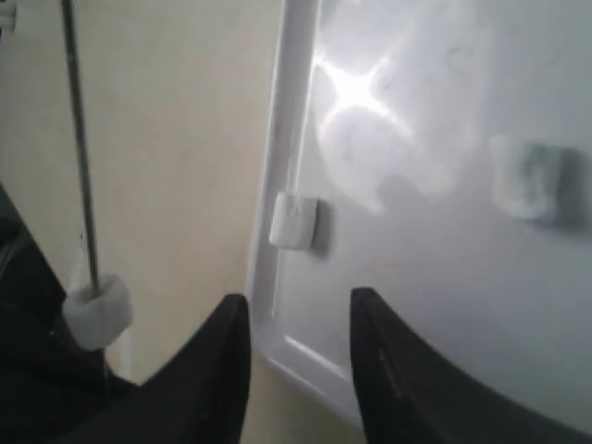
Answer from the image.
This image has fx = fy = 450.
**Question:** Which one is deeper in the image, point (474, 23) or point (124, 181)?
**Answer:** Point (124, 181)

**Question:** Which one is deeper in the image, point (368, 321) or point (520, 165)?
**Answer:** Point (520, 165)

**Question:** Which one is deeper in the image, point (435, 184) or point (582, 270)?
**Answer:** Point (435, 184)

**Question:** How far into the scene is point (494, 159), counting from the camera?
**Answer:** 16.1 cm

**Question:** Point (520, 165) from point (494, 159), distance?
**Answer:** 1.1 cm

